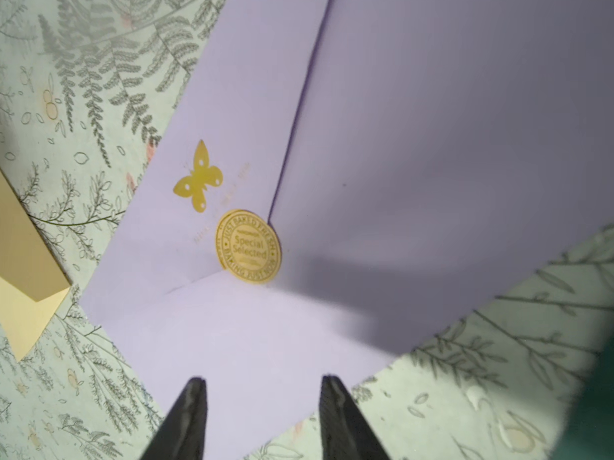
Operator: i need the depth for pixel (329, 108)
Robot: 9.6 centimeters
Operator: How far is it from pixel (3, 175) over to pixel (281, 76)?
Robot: 18.9 centimeters
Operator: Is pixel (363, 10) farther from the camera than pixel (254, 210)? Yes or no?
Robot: no
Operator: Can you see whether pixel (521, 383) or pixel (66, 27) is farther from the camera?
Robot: pixel (66, 27)
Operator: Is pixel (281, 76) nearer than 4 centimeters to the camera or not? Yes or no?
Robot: no
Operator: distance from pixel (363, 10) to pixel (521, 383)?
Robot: 10.1 centimeters
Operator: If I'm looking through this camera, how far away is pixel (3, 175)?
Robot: 17.5 centimeters
